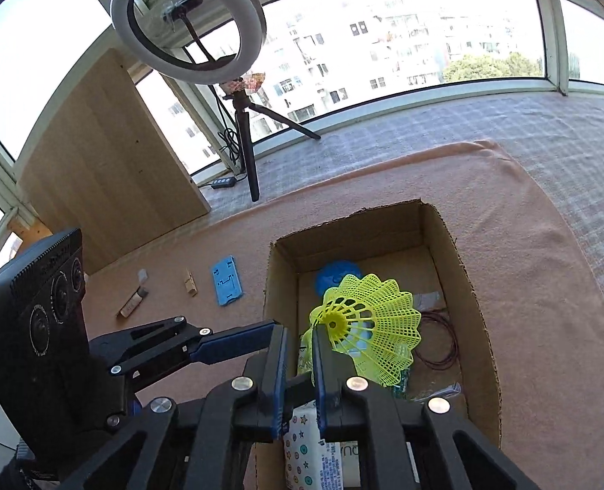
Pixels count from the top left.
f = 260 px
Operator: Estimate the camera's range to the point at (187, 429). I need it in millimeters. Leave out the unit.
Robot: 59
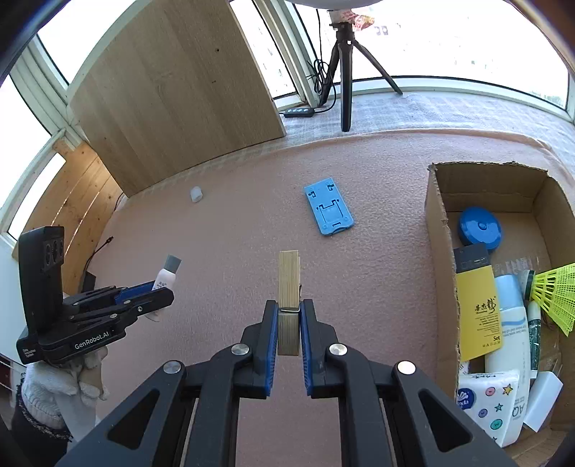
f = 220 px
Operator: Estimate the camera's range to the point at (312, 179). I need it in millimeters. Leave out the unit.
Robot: 279
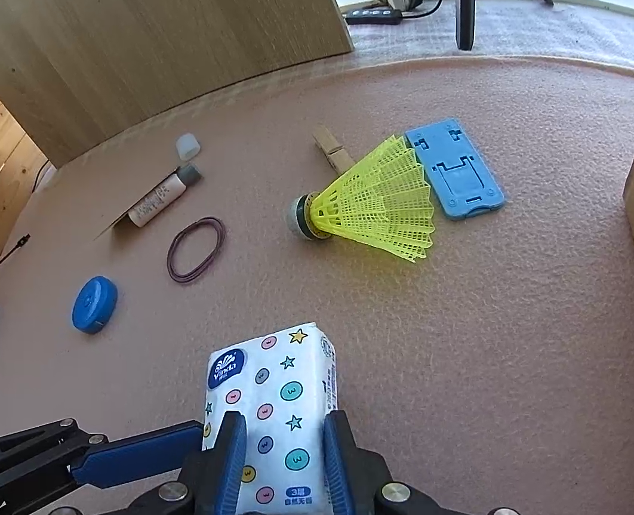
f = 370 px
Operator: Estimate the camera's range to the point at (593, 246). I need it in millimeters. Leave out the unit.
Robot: 154
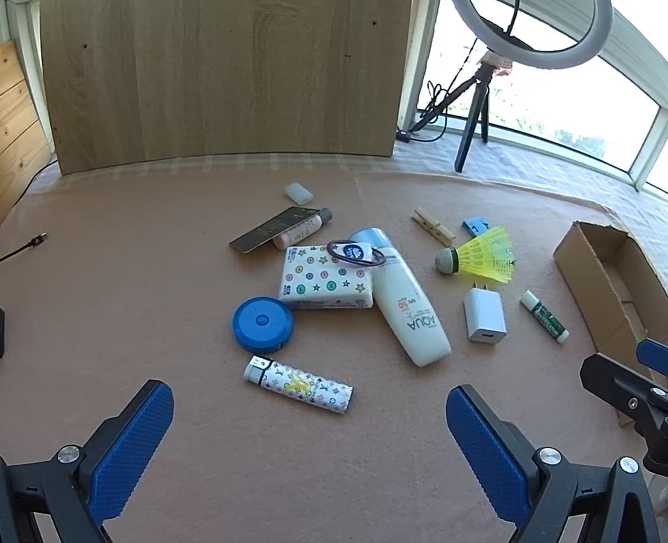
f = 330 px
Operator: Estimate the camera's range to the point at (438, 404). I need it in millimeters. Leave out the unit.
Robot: 241
